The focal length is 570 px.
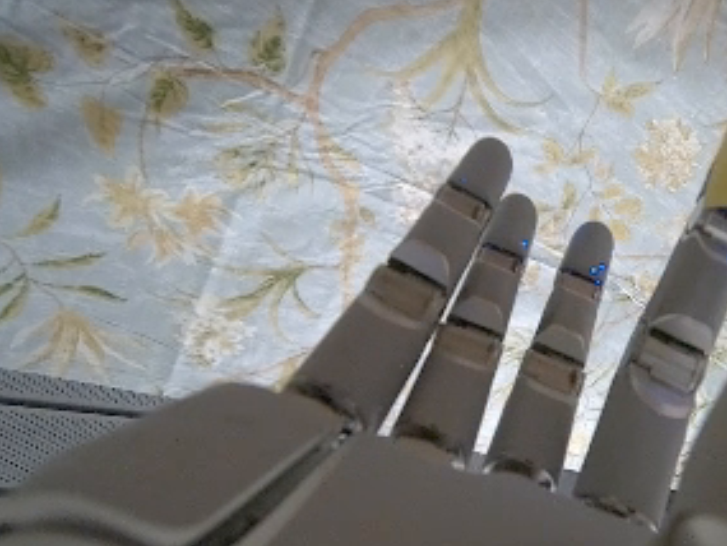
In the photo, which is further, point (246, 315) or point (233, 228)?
point (246, 315)

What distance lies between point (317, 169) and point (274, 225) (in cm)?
7.4

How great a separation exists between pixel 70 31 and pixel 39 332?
29.7 centimetres

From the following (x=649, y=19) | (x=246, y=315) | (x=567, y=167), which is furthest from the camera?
(x=246, y=315)

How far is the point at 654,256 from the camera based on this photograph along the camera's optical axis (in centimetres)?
63.4

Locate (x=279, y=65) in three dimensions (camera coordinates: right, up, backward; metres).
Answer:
(-0.055, 0.146, -0.507)

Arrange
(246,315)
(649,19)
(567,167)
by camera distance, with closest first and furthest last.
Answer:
1. (649,19)
2. (567,167)
3. (246,315)

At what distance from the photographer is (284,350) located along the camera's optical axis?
2.345 feet

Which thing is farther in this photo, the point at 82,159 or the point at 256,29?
the point at 82,159

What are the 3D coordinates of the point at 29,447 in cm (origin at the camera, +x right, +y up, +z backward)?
(-59.7, -32.1, -131.8)

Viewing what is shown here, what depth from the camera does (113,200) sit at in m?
0.588

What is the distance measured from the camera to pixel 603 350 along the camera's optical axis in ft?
2.396

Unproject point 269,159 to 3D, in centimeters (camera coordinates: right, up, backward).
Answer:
(-7.1, 8.7, -55.9)

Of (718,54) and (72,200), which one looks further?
(72,200)

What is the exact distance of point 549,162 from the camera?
21.85 inches

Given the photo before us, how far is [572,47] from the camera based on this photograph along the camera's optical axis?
478 millimetres

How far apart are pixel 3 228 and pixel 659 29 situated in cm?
57.6

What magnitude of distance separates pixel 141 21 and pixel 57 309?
0.963 ft

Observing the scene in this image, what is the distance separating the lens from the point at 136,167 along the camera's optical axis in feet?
1.855

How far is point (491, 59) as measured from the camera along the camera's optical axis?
0.490 meters

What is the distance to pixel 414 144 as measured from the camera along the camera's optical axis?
54.5cm

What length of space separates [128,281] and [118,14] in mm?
238

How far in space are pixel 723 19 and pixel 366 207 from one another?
368 millimetres
